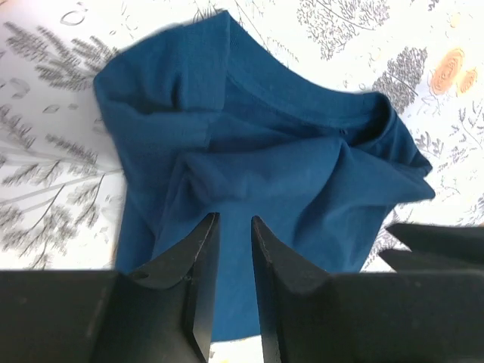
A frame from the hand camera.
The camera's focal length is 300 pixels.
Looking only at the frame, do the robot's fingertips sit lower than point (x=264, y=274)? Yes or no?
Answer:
No
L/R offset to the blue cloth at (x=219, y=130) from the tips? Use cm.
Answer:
Left: 0.9cm
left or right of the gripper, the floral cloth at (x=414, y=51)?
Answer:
Right
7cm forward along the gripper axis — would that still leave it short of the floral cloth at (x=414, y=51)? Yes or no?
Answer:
Yes
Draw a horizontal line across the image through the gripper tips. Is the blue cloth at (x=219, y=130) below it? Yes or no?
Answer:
No
